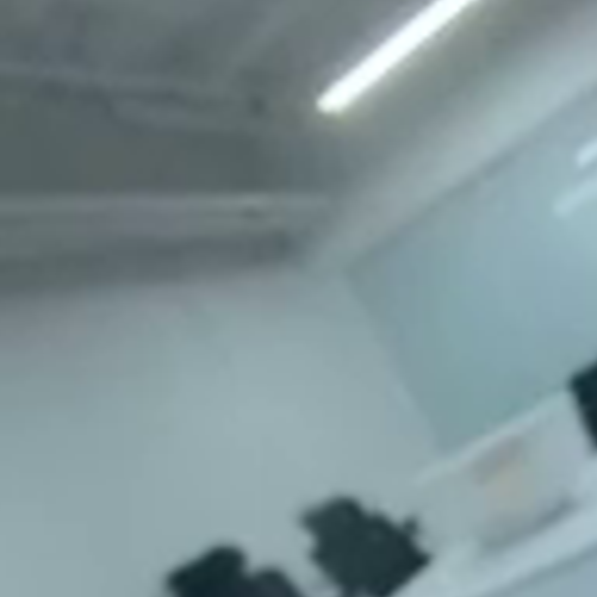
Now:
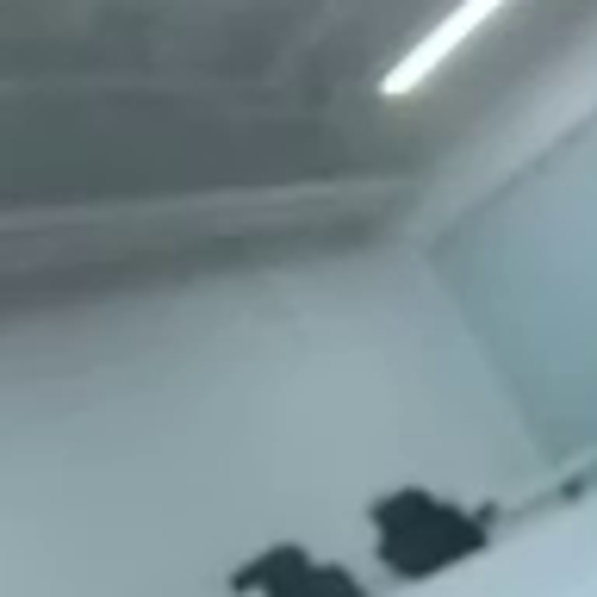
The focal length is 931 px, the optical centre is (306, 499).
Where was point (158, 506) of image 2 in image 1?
[73, 511]
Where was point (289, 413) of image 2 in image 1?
[206, 423]
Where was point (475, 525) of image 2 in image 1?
[405, 536]
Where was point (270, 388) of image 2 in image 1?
[194, 396]
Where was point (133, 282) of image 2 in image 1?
[61, 282]
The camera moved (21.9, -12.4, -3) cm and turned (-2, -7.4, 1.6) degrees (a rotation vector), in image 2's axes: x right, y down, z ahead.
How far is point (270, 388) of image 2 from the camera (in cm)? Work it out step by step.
Match in image 1: (194, 396)
Lens distortion: small
Without the rotation = (194, 396) rotated by (2, 7.4, -1.6) degrees = (311, 365)
Shift in x = 311 - 270 = 41 px
Pixels from centre = 311 - 306 = 5 px
Depth = (focal length × move right - pixels from centre × move ahead) / shift = (931 × 21.9 - 5 × (-3)) / 41 = (20388.9 - (-15)) / 41 = 20403.9 / 41 = 497.7 cm
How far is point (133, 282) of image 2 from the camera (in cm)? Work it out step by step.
Match in image 1: (61, 282)
Lens distortion: too large to triangulate
Depth ≈ 471.7 cm
